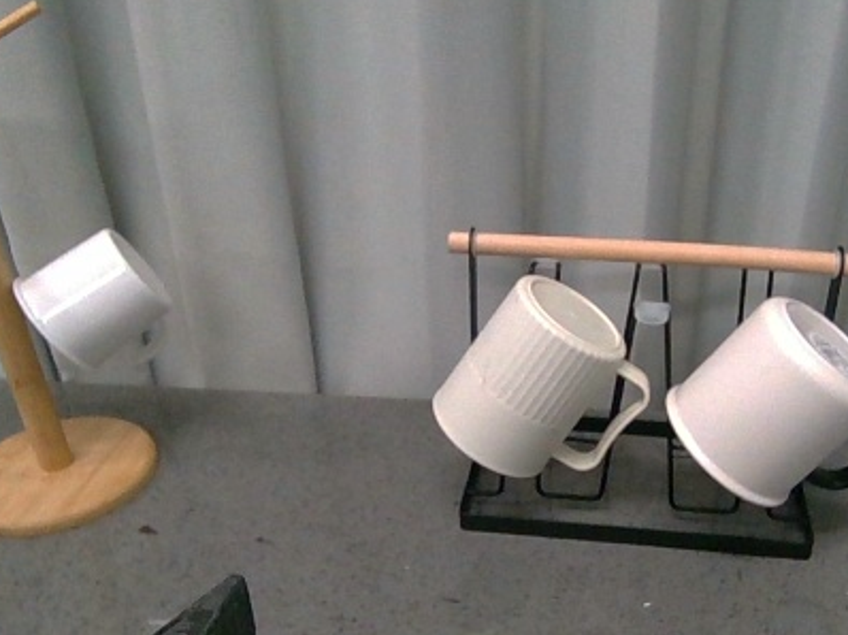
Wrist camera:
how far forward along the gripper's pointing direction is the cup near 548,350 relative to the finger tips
13.5 inches
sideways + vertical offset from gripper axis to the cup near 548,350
0.4 inches right, then 5.3 inches down
